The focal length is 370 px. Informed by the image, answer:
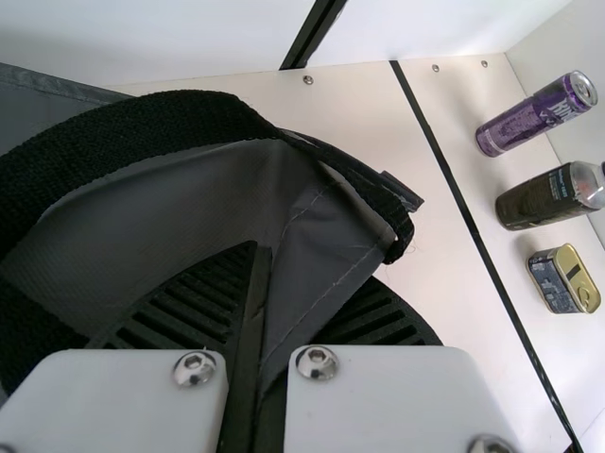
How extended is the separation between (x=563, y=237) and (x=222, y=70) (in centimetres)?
61.2

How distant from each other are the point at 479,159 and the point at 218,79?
420mm

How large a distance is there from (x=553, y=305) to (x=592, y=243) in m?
0.200

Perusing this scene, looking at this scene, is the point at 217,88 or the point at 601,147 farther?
the point at 601,147

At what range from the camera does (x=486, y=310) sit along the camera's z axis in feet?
1.640

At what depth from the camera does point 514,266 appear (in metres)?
0.551

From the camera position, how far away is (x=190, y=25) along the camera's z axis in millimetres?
347

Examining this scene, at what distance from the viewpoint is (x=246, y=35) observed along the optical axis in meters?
0.391

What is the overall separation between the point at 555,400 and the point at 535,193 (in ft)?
0.949

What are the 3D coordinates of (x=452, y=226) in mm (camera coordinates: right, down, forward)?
(211, 7, 519)

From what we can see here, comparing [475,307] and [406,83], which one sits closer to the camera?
[475,307]

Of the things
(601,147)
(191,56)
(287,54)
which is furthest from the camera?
(601,147)

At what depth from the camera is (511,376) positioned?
0.486 metres

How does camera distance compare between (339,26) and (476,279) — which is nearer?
(339,26)

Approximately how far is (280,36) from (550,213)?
0.427m

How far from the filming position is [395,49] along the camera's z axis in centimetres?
54.5

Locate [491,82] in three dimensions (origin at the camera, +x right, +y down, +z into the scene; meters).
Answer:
(0.346, -0.255, 0.672)

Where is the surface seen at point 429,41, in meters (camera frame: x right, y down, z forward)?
(0.195, -0.277, 0.562)

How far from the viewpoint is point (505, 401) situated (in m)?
0.471

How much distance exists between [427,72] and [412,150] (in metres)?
0.165

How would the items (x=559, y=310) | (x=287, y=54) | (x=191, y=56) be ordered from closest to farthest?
(x=191, y=56)
(x=287, y=54)
(x=559, y=310)

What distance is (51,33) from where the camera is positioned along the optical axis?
29.7cm

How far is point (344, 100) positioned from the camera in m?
0.505
